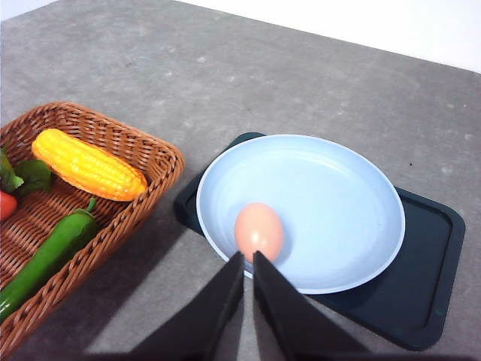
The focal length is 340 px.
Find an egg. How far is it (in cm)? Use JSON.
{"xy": [258, 232], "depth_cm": 28.5}
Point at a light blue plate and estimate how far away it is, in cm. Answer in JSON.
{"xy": [338, 207], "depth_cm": 35.1}
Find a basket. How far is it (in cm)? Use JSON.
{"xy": [155, 157], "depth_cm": 34.2}
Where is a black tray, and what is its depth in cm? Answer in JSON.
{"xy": [401, 304], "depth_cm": 28.8}
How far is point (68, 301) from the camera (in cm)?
28.7
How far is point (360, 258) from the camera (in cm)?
30.6
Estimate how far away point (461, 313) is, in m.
0.287
